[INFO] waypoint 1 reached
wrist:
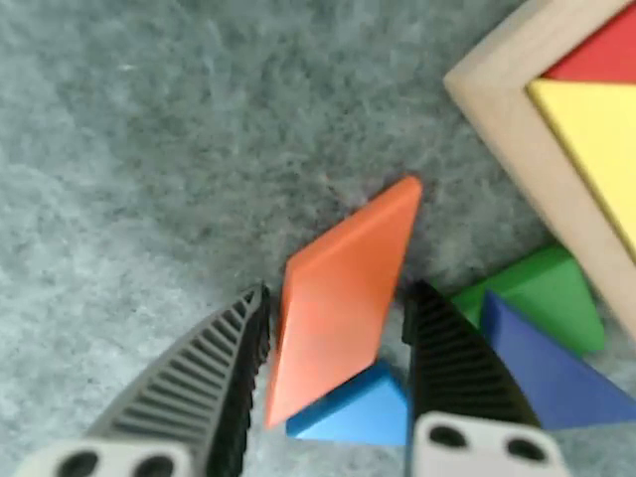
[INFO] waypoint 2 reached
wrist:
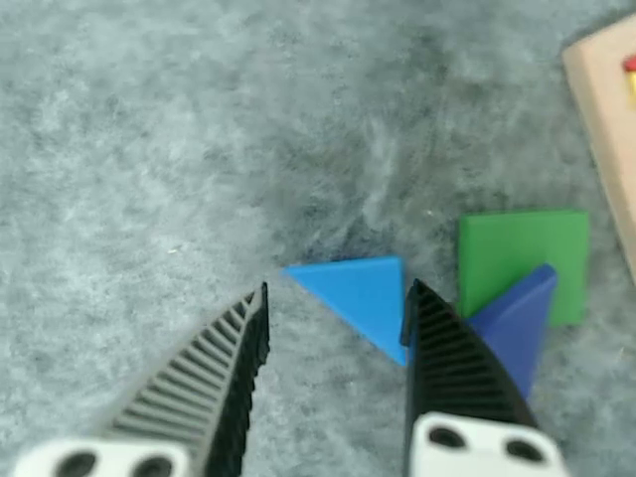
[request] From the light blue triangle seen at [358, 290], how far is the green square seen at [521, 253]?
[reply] approximately 1.9 inches
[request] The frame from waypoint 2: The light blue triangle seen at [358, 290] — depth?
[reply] approximately 5.0 inches
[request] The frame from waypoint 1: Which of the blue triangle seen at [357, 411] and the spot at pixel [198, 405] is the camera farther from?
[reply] the blue triangle seen at [357, 411]
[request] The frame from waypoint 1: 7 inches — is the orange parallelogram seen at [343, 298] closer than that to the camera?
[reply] yes
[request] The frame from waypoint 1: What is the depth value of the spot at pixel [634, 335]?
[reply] approximately 4.7 inches
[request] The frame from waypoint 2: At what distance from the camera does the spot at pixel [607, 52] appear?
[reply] approximately 4.7 inches
